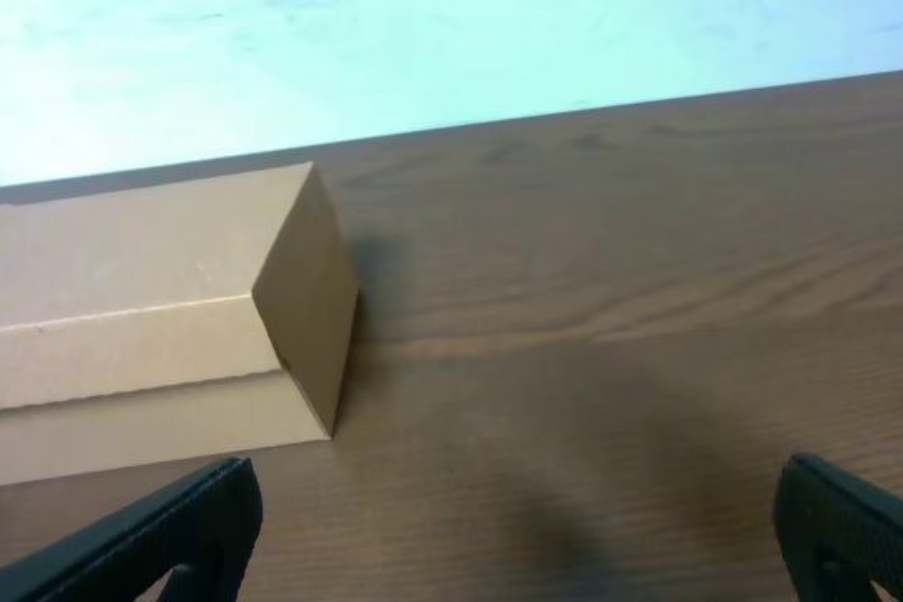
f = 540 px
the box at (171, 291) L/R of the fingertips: left
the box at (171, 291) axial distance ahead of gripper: 139 mm
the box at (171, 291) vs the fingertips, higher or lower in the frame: higher
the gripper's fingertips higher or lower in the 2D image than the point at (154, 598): higher
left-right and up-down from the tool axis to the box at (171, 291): 148 mm to the left and 22 mm down
